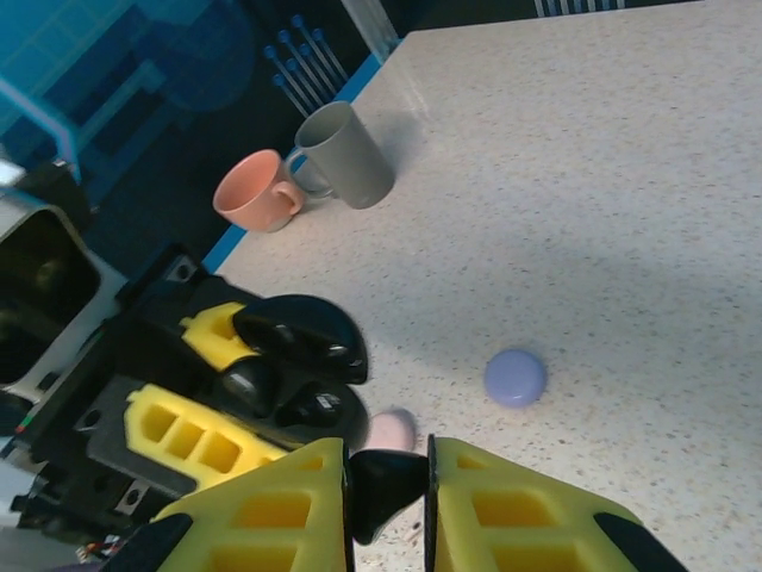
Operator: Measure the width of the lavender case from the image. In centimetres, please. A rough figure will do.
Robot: 5
